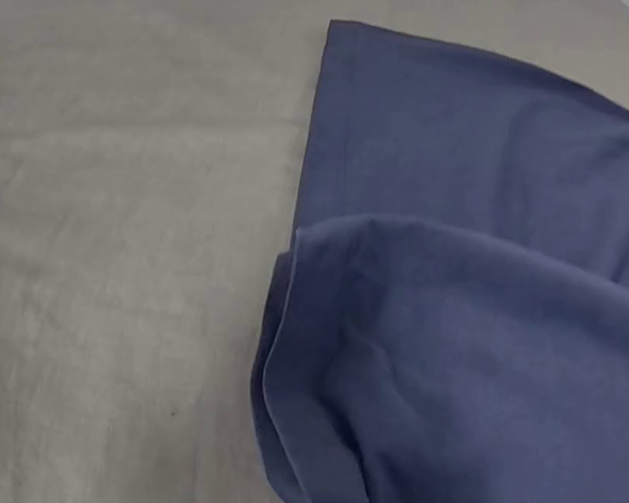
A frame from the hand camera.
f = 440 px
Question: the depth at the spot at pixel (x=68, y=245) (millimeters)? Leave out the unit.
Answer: 163

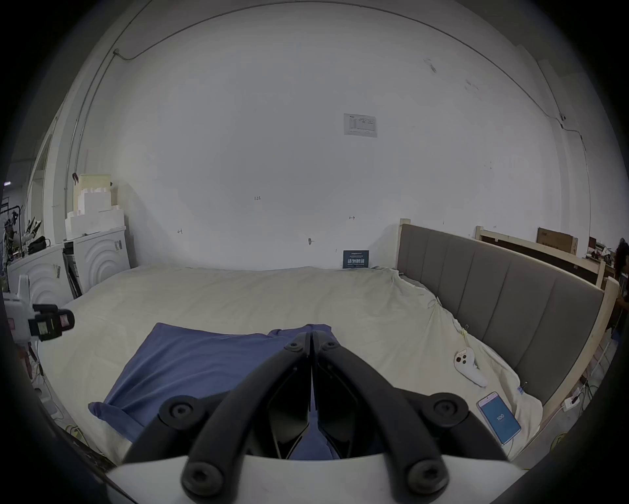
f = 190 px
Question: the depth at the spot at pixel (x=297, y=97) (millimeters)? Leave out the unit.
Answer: 969

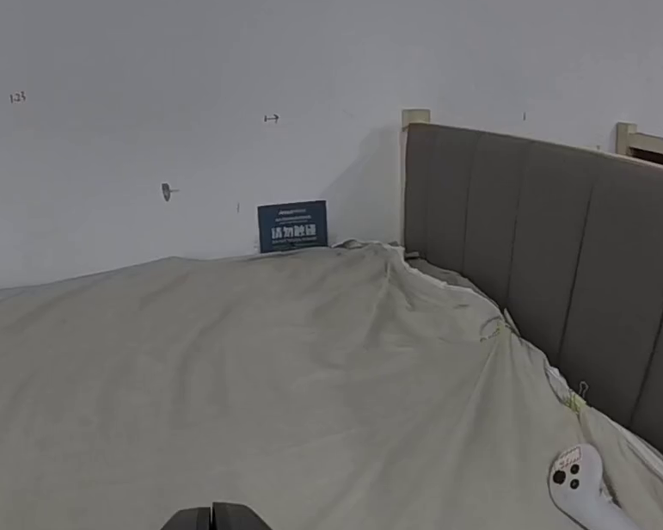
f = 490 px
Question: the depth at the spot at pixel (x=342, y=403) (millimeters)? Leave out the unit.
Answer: 594

